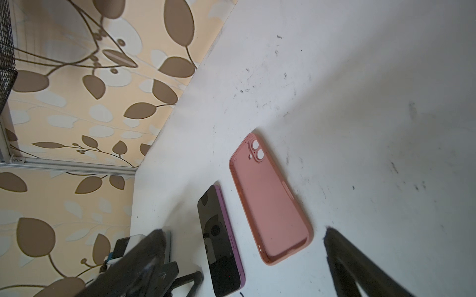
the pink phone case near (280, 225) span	15.3 cm.
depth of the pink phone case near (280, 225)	19.3 cm.
